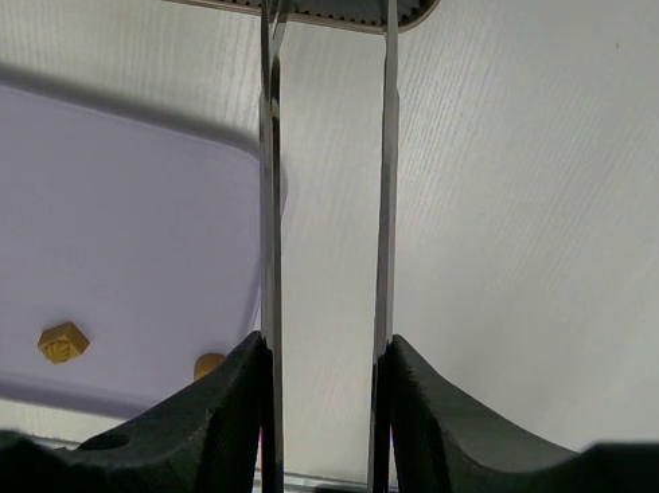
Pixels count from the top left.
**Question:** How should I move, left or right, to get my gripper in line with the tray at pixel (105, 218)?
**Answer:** Left, I think.

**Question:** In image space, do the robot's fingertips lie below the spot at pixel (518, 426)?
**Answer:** No.

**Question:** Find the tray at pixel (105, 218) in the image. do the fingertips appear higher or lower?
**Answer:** The fingertips are lower in the image.

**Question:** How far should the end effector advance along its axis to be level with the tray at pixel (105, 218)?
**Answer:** 13.5 centimetres ahead.

